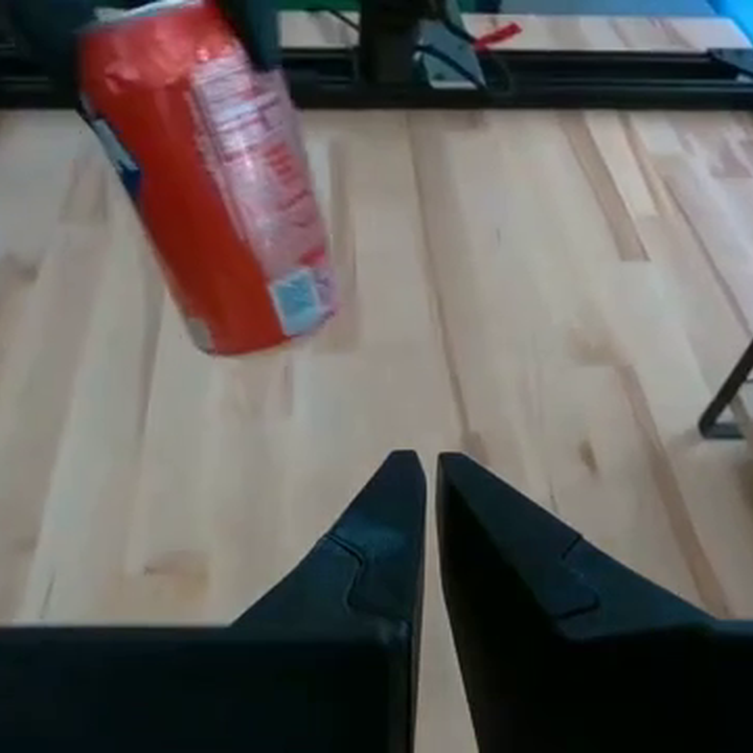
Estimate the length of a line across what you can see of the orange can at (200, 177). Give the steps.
Actual size ≈ 6.0 cm
Edge pixels: (137, 208), (299, 130)
Apparent size = √((299 - 137)² + (208 - 130)²) = 180 px
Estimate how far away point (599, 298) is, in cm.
48.1
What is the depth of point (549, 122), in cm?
61.9
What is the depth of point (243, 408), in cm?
40.9
